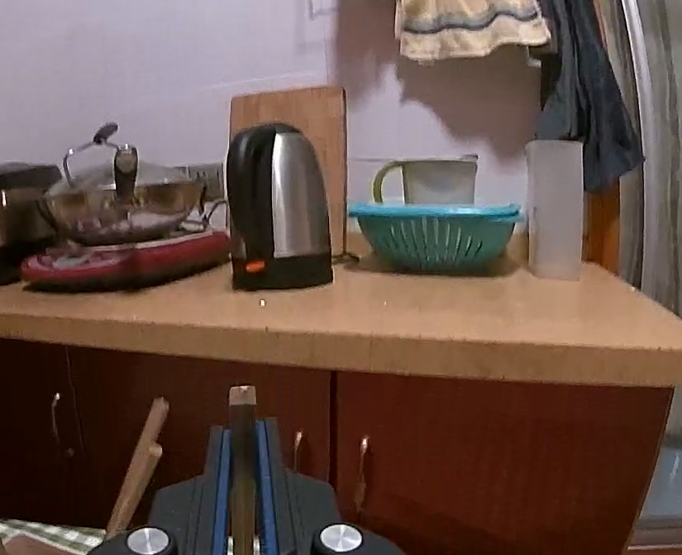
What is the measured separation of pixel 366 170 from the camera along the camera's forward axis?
840mm

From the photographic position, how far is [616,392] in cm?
45.2

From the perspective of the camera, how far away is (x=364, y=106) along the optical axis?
1.02 metres

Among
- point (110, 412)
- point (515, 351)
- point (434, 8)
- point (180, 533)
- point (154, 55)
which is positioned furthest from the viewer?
point (154, 55)

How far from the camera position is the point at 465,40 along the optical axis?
33.80 inches

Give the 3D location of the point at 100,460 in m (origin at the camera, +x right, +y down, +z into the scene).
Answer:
(-0.329, 0.255, 0.616)

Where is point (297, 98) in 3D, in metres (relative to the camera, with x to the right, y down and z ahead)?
(-0.081, -0.377, 1.021)

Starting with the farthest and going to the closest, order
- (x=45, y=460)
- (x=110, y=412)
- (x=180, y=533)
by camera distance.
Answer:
(x=45, y=460) → (x=110, y=412) → (x=180, y=533)

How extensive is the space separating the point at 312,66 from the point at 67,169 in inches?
22.41

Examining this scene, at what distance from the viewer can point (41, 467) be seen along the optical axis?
0.65 metres

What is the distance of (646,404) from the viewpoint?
44.6cm

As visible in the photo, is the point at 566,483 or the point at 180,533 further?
the point at 566,483

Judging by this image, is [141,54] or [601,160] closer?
[601,160]

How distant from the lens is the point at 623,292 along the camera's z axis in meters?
0.66

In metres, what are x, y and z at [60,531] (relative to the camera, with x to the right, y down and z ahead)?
(-0.295, 0.277, 0.439)

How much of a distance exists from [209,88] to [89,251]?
522 millimetres

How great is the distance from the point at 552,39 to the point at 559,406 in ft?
2.26

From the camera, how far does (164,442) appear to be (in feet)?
1.91

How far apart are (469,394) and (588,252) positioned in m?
0.60

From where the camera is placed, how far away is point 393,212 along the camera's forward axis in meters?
0.75

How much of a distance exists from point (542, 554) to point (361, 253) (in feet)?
2.15

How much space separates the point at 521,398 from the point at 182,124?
0.96 m
